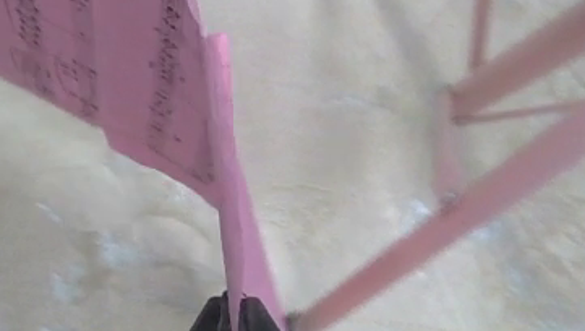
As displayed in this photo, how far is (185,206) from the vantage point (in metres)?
0.371

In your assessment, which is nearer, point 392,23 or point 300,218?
point 300,218

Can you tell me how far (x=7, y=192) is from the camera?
1.163 feet

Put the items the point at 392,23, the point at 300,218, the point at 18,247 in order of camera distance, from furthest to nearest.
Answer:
the point at 392,23
the point at 300,218
the point at 18,247

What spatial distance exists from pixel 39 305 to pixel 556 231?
285 mm

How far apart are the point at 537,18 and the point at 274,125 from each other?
177 mm

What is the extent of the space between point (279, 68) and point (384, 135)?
0.070m

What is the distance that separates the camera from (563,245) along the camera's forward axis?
1.340 feet

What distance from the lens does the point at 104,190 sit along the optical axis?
36.4cm

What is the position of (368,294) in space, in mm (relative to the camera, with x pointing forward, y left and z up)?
(297, -31, -53)

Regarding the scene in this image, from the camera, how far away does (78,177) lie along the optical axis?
0.363 meters

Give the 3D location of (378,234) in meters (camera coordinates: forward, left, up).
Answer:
(0.389, -0.046, -0.037)

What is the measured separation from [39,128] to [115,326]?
0.110 m

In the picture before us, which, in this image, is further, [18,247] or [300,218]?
[300,218]

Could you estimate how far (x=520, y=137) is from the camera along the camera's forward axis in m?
0.416

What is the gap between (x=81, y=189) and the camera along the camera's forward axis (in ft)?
1.187

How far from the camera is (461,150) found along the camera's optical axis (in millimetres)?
407

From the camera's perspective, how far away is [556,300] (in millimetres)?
402

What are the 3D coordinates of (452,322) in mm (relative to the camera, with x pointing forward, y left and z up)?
(388, -86, -84)

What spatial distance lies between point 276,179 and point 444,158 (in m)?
0.098

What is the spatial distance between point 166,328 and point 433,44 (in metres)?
0.220

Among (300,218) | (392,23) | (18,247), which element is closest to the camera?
(18,247)
